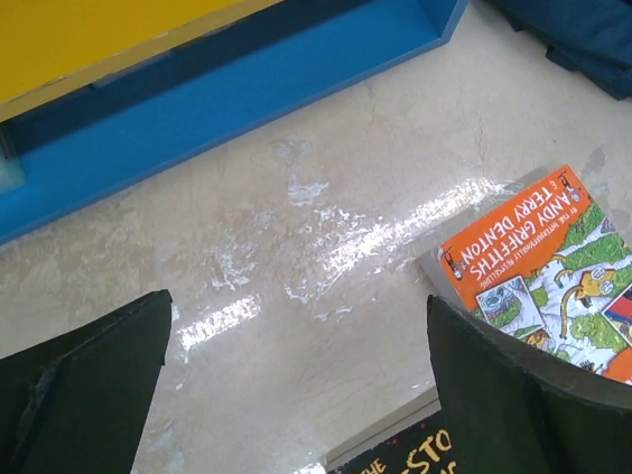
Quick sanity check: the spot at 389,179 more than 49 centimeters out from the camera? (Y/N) N
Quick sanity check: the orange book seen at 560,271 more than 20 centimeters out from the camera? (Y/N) Y
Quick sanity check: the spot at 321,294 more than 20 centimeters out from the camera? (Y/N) Y
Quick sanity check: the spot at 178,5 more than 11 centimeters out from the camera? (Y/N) Y
